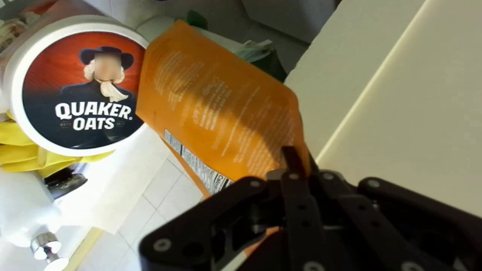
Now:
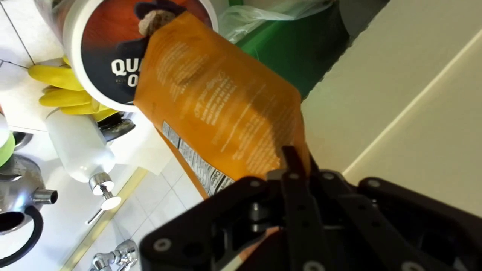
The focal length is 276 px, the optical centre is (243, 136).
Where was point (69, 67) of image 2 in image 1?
[13, 122]
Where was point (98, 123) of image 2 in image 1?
[44, 180]
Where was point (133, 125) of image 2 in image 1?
[85, 180]
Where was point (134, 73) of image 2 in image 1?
[80, 116]
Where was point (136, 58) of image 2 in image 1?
[82, 102]
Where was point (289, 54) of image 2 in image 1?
hidden
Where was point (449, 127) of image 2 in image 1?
[374, 143]
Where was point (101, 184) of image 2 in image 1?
[45, 245]
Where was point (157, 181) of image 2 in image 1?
[114, 241]
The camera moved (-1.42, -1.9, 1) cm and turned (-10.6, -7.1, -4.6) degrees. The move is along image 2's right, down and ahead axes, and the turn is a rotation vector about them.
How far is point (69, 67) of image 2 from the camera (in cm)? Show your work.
Match in image 1: (13, 122)
Lens distortion: small
Without the rotation = (13, 122) rotated by (10.6, 7.1, 4.6) degrees = (63, 57)
Parallax in y = 57 − 67 = -10 px
Pixels from centre = 57 − 136 = -79 px
Depth = (focal length × move down − pixels from centre × move ahead) / parallax = (276 × (-1.9) − (-79) × 1) / (-10) = (-524.4 − (-79)) / (-10) = -445.4 / (-10) = 44.5 cm
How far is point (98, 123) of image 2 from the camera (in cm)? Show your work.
Match in image 1: (44, 180)
Lens distortion: small
Without the rotation = (44, 180) rotated by (10.6, 7.1, 4.6) degrees = (92, 114)
Parallax in y = 114 − 123 = -9 px, too small to triangulate
Estimated depth ≈ 52.9 cm
